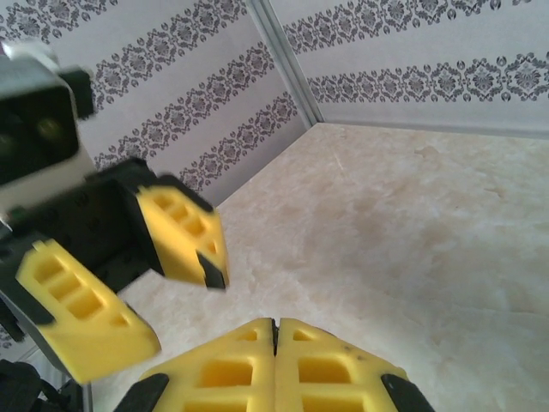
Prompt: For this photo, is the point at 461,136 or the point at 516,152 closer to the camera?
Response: The point at 516,152

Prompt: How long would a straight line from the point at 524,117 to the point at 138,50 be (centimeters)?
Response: Approx. 69.6 centimeters

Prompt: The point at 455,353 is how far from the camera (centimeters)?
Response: Approx. 31.4 centimeters

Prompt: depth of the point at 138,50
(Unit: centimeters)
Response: Approx. 67.6 centimeters

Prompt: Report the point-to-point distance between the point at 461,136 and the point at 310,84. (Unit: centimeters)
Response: Approx. 42.0 centimeters

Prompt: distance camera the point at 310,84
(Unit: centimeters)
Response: Approx. 84.9 centimeters

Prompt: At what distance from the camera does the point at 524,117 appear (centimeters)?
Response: Approx. 49.6 centimeters

